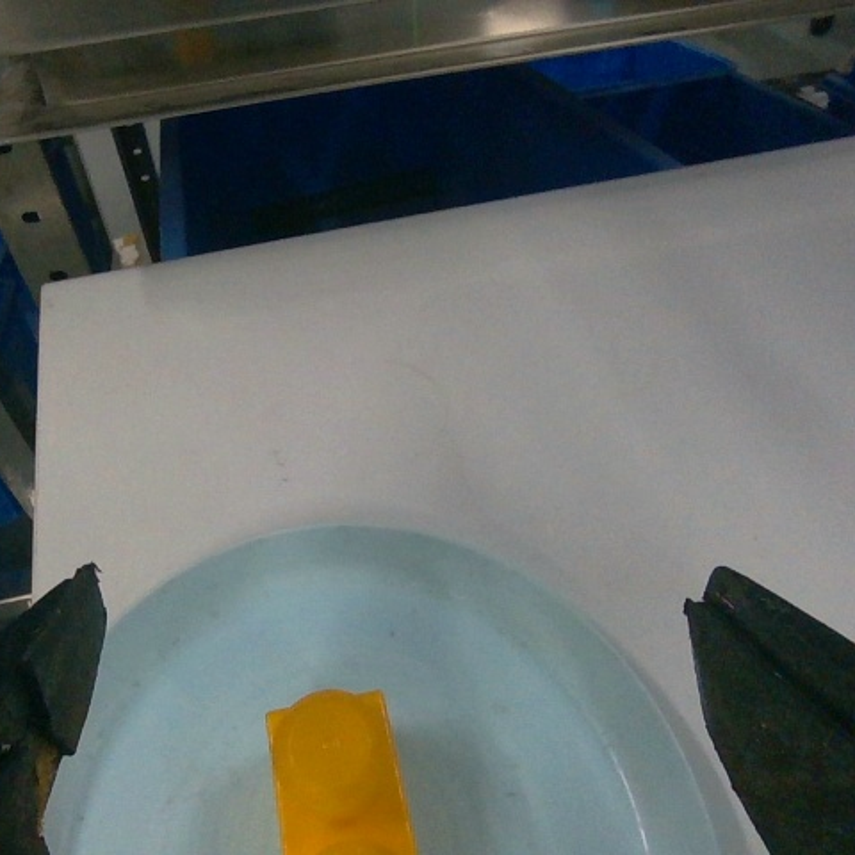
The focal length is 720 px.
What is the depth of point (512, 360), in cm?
30.3
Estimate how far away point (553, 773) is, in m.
0.198
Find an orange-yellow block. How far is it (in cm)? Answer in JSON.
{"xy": [341, 800], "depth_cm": 15.1}
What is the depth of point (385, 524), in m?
0.256
